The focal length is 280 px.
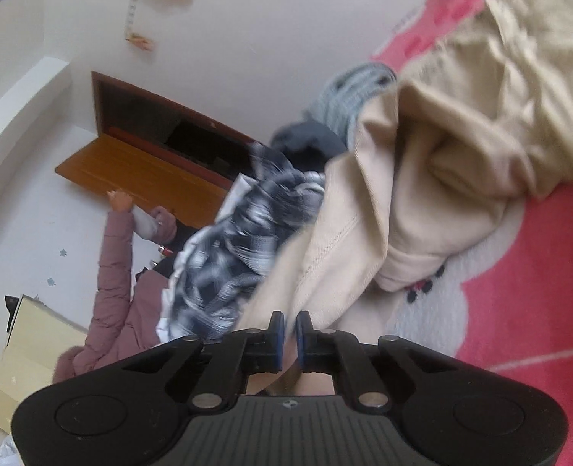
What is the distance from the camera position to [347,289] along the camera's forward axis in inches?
5.25

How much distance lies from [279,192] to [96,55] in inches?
86.81

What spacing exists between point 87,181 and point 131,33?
3.656ft

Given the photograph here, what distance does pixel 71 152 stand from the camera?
6.400 feet

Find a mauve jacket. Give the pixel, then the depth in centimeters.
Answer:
(114,263), 69.8 centimeters

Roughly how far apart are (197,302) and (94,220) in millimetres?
2189

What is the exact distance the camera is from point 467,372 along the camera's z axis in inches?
2.31

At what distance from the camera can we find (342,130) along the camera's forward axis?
34.0cm

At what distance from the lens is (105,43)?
4.387 ft

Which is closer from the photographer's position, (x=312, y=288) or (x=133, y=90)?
(x=312, y=288)

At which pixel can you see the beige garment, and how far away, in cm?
(427, 202), 14.8 cm

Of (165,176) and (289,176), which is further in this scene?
(165,176)

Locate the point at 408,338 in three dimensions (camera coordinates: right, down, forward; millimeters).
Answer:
(82, 69, 168)

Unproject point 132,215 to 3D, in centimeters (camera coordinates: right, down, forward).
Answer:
(-47.2, -6.0, 78.4)

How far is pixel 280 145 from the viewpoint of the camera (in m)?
0.315

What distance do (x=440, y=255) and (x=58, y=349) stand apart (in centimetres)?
240.3

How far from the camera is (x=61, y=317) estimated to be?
1.599 m

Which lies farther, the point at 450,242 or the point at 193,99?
the point at 193,99

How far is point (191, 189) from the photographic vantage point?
2256 millimetres
